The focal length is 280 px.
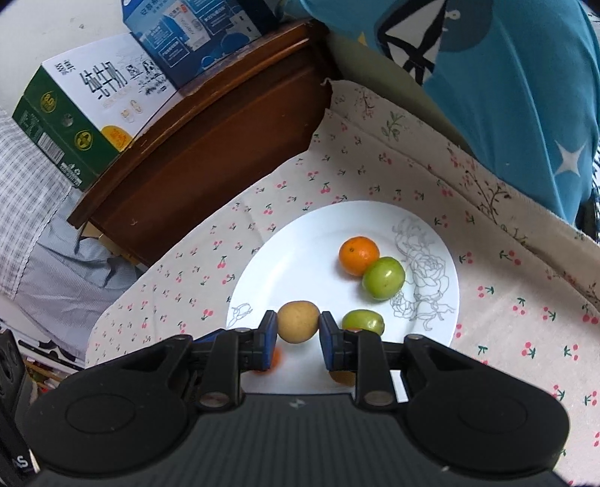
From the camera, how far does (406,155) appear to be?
0.777 ft

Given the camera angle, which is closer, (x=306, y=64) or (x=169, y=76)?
(x=306, y=64)

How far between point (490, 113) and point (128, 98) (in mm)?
495

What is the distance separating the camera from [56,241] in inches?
19.05

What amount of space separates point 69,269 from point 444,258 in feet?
2.41

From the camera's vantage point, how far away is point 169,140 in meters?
0.34

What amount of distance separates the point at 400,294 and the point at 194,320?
23.0cm

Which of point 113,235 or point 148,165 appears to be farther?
point 113,235

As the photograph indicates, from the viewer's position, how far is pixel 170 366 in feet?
0.23

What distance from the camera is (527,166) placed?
0.10 metres

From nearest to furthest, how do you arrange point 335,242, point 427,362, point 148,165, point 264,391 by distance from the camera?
point 427,362 < point 264,391 < point 335,242 < point 148,165

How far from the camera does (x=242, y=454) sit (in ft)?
0.13

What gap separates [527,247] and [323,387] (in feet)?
0.59

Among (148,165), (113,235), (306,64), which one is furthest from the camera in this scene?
(113,235)

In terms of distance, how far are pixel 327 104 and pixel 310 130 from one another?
46mm

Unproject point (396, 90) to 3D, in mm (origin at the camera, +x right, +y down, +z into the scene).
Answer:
(86, -140, 201)

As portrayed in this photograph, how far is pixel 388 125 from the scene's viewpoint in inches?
9.18

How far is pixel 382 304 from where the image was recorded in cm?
20.9

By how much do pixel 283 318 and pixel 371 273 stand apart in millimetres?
82

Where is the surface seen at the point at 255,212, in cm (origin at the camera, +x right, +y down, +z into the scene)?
(-5.4, -5.2, 36.0)

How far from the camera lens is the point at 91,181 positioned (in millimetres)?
334

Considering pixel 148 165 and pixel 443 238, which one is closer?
pixel 443 238

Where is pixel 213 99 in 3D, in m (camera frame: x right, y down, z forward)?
(-0.104, -0.191, 0.302)
